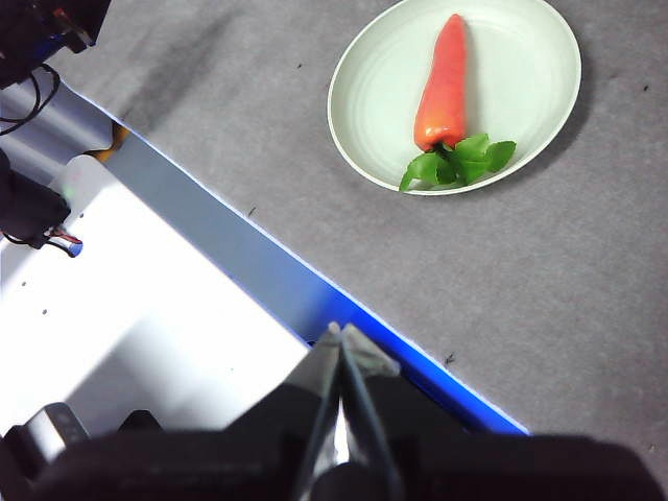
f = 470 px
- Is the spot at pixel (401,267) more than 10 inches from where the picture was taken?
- Yep.
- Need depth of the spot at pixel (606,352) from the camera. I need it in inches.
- Roughly 11.9 inches.
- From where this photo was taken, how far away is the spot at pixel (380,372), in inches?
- Roughly 4.0 inches.
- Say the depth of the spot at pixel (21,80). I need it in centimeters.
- Roughly 40.4 centimeters.
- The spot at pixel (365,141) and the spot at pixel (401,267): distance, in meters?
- Roughly 0.123 meters.
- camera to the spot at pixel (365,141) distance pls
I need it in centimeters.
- Roughly 41.6 centimeters.
